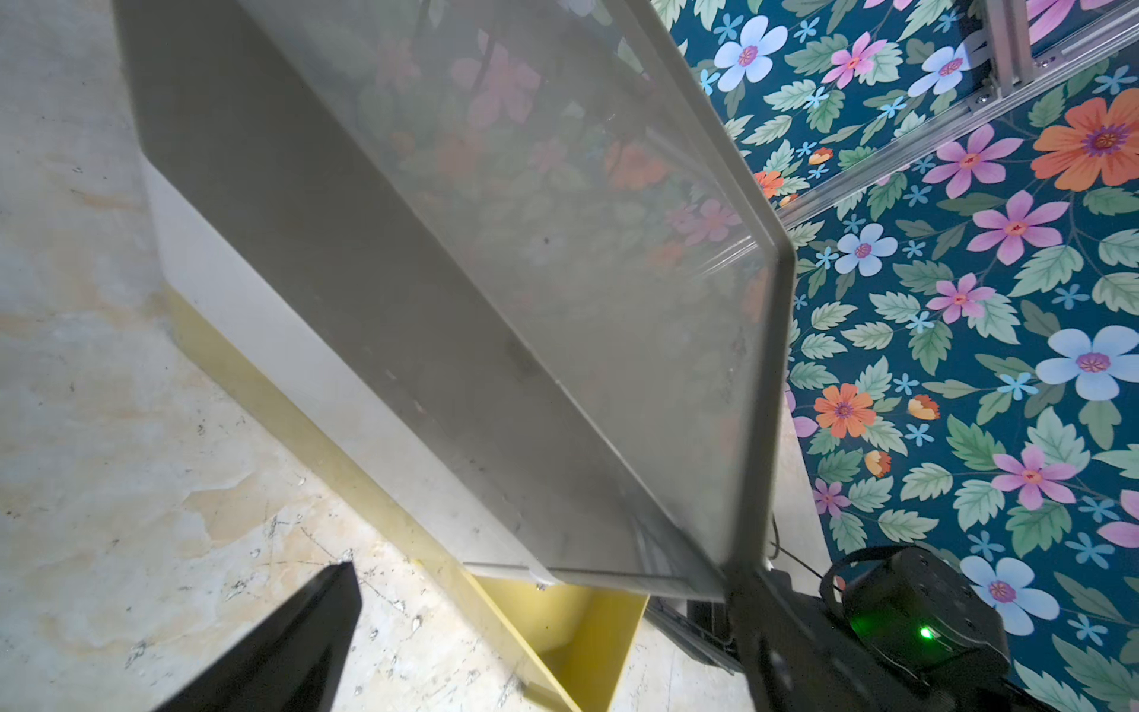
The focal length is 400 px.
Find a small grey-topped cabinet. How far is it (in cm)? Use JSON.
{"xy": [430, 258], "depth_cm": 7.9}
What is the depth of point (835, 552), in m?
0.690
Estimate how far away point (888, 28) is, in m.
0.521
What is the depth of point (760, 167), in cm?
70.5
